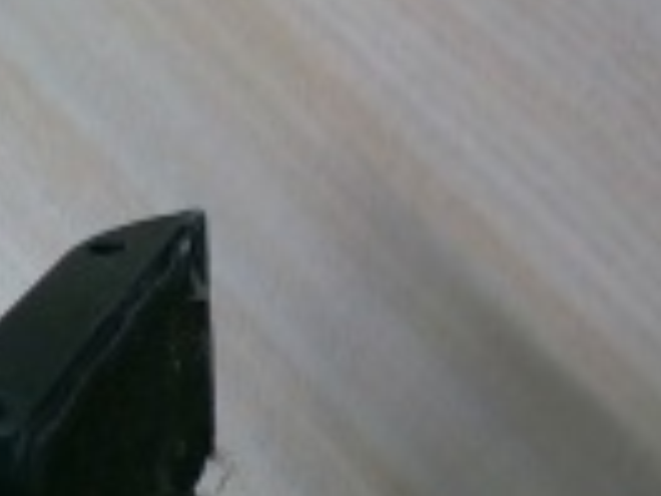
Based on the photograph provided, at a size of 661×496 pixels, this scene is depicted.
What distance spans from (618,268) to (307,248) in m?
0.038

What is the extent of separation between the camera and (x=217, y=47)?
0.471 ft

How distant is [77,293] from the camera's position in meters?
0.082

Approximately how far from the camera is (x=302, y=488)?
13.1 cm

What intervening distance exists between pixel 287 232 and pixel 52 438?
0.071 m

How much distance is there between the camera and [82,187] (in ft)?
0.475

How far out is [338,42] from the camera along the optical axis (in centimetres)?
13.9

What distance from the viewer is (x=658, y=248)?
0.125m

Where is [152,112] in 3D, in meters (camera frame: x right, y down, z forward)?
(-0.022, -0.018, 0.144)

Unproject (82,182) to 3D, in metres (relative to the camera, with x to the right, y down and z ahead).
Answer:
(-0.031, -0.009, 0.145)

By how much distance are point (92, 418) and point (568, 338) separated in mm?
68

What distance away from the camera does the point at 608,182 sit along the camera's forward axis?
0.418 ft

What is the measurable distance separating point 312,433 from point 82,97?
0.177ft

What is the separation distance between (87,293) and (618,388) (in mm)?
66

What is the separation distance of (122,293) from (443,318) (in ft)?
0.185

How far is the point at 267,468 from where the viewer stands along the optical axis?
132 mm

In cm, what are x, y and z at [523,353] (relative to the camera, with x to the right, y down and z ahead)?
(2.3, 1.2, 12.7)

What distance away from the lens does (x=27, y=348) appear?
7.5cm
